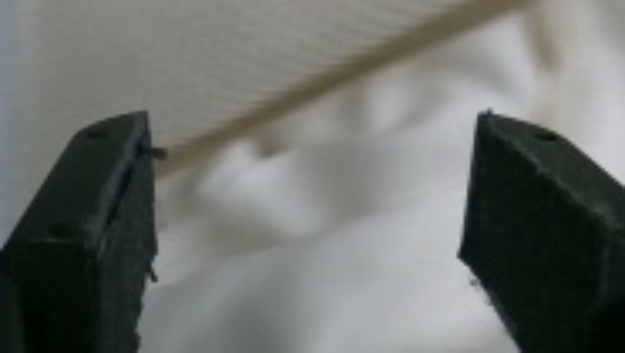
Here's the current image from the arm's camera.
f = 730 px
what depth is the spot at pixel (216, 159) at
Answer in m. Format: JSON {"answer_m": 0.222}
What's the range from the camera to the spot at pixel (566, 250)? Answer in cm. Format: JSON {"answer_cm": 8.3}
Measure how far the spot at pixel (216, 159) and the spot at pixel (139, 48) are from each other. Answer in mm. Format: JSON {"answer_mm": 44}
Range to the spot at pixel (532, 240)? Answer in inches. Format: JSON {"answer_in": 3.6}
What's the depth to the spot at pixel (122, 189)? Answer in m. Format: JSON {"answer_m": 0.086}
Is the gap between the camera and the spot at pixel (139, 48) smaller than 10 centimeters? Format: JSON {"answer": false}
